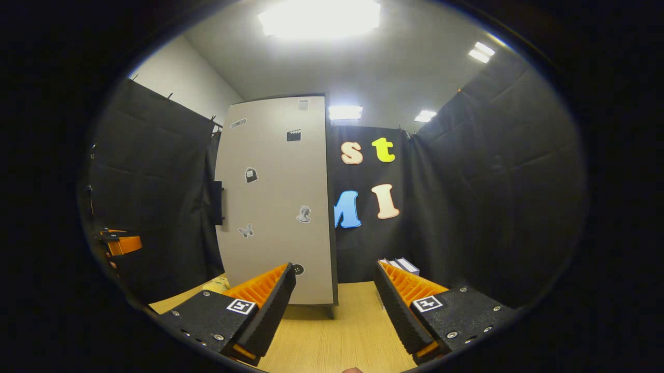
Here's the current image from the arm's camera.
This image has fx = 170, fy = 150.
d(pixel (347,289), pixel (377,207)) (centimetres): 68
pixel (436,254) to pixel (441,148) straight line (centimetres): 80
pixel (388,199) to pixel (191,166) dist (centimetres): 147
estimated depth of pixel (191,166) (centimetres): 84
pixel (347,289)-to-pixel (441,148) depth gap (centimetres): 22
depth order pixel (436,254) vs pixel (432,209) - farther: pixel (432,209)
